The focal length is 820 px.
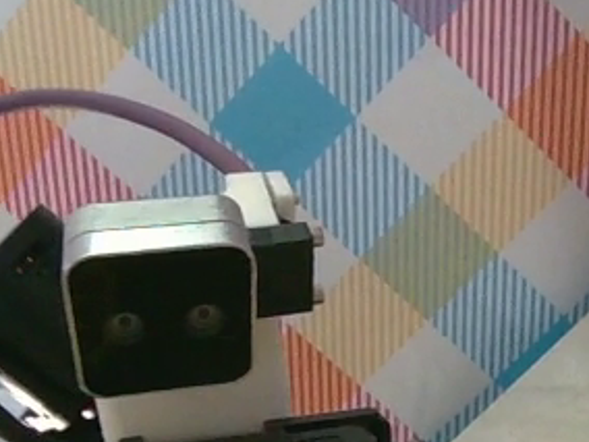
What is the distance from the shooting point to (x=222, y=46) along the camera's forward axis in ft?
2.217

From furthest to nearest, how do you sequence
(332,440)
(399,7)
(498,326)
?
1. (498,326)
2. (399,7)
3. (332,440)

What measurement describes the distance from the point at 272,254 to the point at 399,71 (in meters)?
0.513

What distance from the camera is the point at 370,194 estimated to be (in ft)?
2.306

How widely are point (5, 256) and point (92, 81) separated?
0.447 m

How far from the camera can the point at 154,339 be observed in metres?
0.186

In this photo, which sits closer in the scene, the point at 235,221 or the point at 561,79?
the point at 235,221

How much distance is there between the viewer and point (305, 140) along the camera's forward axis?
2.272 feet

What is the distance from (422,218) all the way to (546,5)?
20.1 centimetres

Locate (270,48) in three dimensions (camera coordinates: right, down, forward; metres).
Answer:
(-0.019, -0.140, 0.676)

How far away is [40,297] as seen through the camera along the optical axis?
10.30 inches

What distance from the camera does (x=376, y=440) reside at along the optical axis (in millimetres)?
211

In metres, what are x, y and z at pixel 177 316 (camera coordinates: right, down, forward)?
(-0.027, 0.022, 0.184)

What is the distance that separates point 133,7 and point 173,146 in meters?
0.116

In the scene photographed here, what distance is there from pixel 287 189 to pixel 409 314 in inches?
20.85

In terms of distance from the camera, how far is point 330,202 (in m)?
0.704

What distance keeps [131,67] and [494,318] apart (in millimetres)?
383

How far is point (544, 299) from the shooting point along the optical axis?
2.383 feet

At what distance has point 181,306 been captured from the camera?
183 millimetres

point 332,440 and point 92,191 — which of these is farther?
point 92,191

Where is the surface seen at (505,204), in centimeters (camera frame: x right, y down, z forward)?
(18.2, -1.4, 70.6)

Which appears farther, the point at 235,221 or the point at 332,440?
the point at 332,440

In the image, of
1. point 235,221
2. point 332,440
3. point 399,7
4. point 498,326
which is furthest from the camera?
point 498,326
